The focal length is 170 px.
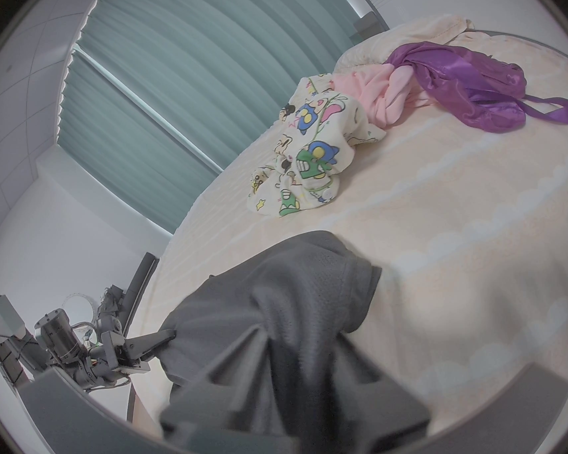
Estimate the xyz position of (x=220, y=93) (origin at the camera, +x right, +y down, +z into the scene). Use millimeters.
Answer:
(-531, -1110, 1170)

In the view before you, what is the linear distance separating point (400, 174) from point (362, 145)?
0.334 ft

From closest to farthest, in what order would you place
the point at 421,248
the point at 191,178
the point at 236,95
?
the point at 421,248 < the point at 236,95 < the point at 191,178

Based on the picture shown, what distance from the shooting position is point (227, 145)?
1.52 m

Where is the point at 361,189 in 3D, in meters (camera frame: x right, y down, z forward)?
(0.086, -0.043, 0.181)

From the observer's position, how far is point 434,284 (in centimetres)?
8.4

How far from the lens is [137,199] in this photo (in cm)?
198.0

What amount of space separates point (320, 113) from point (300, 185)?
92mm

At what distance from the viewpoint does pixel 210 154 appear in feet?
5.19

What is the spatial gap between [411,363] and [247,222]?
1.047 ft

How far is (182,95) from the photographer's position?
114.7cm

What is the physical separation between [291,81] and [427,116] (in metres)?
1.37

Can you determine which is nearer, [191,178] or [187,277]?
[187,277]

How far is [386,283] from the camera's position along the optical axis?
0.354 feet

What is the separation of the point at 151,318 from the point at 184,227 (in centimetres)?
67.2

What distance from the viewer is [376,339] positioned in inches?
3.54

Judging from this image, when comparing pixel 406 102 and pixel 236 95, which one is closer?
pixel 406 102

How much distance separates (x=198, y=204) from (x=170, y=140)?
2.987 feet

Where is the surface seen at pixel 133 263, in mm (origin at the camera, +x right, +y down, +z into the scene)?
(-2315, 533, 2095)

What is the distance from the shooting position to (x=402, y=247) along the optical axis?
0.11m

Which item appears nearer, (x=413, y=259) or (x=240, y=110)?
(x=413, y=259)

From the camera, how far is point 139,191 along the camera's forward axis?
1.89 metres

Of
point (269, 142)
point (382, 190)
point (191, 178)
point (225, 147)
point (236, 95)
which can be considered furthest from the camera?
point (191, 178)
